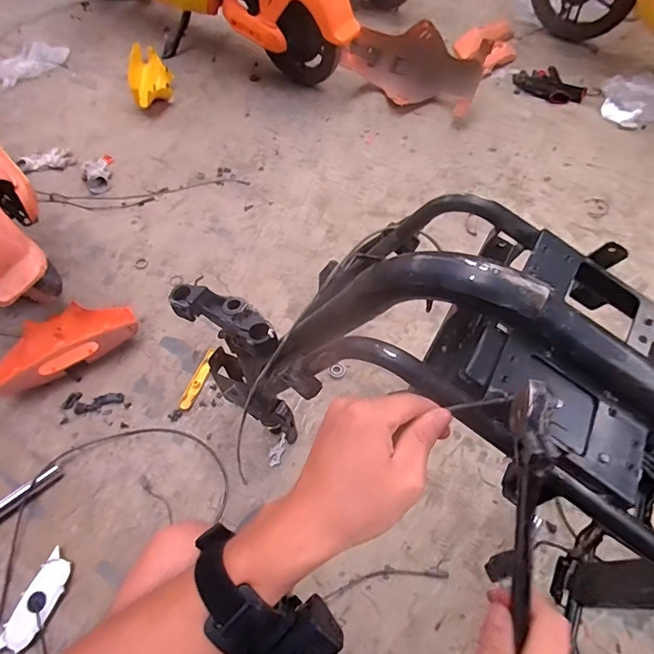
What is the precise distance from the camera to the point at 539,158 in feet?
4.63

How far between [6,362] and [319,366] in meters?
0.81

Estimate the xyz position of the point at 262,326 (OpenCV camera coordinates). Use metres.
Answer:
(-0.083, -0.001, 0.559)

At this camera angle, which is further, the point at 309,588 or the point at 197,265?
the point at 197,265

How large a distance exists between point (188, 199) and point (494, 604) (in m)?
1.21

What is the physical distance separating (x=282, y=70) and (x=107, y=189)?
2.797 feet

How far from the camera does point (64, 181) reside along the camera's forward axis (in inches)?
51.44

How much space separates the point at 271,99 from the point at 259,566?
165.9 cm

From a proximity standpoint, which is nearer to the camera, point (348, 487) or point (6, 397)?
point (348, 487)

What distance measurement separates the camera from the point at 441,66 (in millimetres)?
1622

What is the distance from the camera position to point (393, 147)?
4.650 feet

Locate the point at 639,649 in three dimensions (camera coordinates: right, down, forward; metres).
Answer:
(0.455, 0.478, 0.741)

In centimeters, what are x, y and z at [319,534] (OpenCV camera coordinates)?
(-0.6, 12.1, 26.9)

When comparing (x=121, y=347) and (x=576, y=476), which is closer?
(x=576, y=476)

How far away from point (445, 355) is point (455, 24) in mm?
1990

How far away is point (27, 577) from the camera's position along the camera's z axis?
68.8 centimetres

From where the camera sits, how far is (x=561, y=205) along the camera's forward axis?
1.31 meters

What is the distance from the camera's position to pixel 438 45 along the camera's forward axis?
1.55 metres

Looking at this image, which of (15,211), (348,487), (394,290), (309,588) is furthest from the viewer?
(15,211)

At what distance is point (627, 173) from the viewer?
1.38 meters

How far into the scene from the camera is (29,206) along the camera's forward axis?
3.037ft

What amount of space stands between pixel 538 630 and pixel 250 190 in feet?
3.95

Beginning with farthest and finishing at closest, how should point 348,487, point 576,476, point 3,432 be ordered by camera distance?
1. point 3,432
2. point 576,476
3. point 348,487
